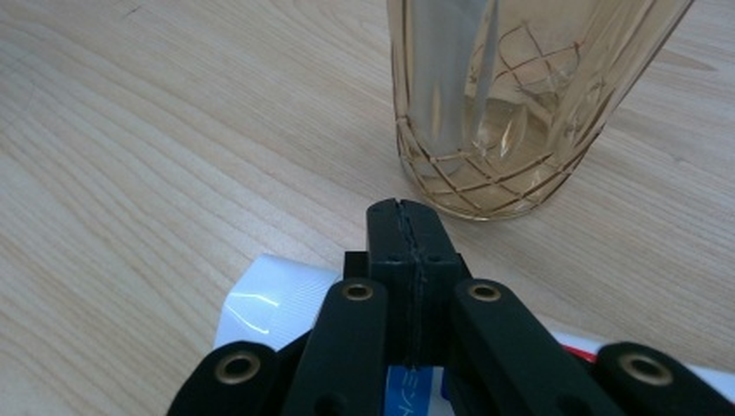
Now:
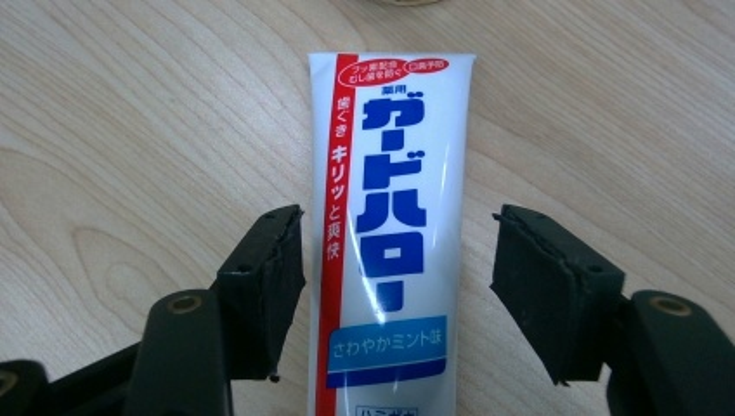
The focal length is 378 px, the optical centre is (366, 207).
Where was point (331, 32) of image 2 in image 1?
hidden
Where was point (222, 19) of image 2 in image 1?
[306, 253]
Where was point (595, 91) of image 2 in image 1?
out of view
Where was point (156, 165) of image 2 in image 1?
out of view
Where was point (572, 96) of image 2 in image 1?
[721, 305]
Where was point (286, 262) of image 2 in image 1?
on the gripper
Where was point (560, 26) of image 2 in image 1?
[670, 225]
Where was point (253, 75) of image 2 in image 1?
hidden
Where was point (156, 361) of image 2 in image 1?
on the gripper
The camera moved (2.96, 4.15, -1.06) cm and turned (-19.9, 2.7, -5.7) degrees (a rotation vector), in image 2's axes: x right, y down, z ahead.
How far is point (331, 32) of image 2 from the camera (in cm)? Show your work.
Same point in image 1: hidden, so can't triangulate
Depth by eye ≈ 15.2 cm
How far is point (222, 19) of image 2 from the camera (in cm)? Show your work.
Same point in image 1: (306, 253)
Lens distortion: small
Without the rotation = (306, 253) rotated by (19.9, -2.7, 5.7) degrees = (288, 113)
Disparity in y = 113 - 19 = 94 px
Pixels from centre = 113 - 207 = -94 px
Depth = (focal length × move down - pixels from centre × move ahead) / disparity = (378 × 4.15 - (-94) × (-1.06)) / 94 = (1568.7 - 99.64) / 94 = 1469.06 / 94 = 15.6 cm
